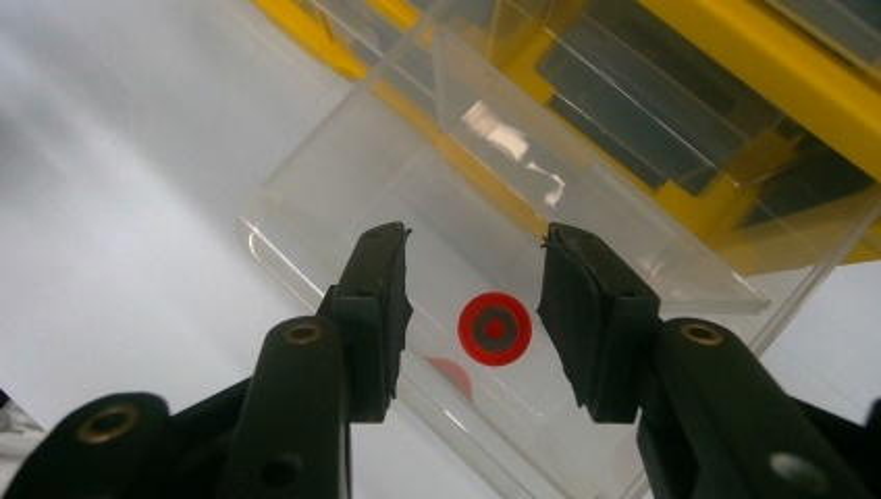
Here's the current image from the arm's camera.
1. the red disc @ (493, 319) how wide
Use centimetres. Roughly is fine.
3
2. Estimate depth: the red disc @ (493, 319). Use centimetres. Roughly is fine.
18
